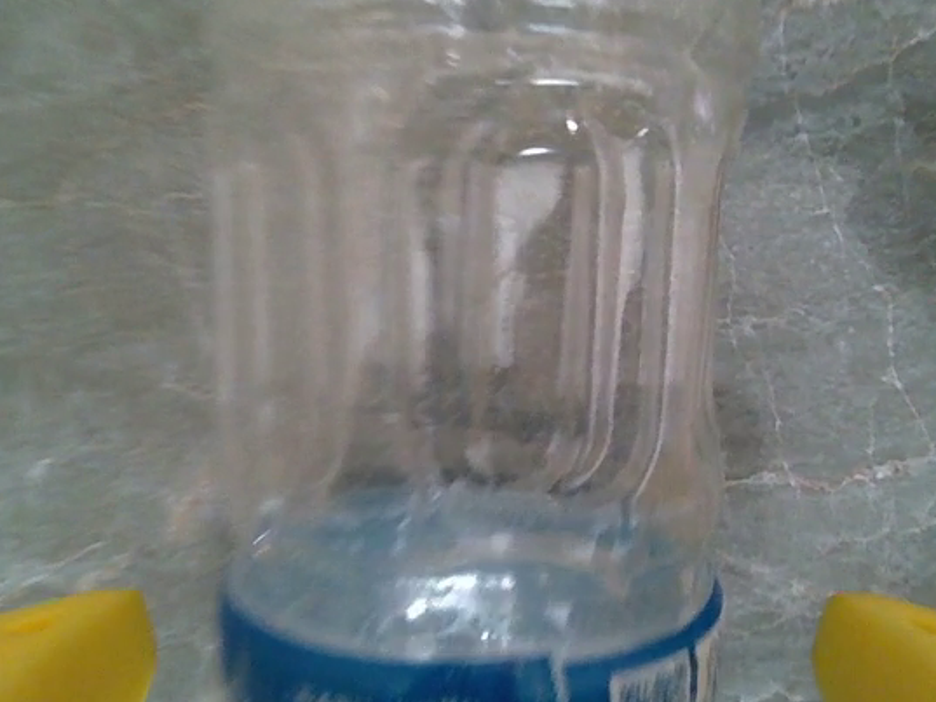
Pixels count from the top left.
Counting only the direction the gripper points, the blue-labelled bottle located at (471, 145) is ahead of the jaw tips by 5.4 cm.
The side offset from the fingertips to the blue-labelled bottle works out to 0.2 cm to the left.
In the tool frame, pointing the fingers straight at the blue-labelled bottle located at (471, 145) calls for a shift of 0.2 cm to the left and 5.5 cm up.
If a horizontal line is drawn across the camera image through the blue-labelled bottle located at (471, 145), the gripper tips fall below it.
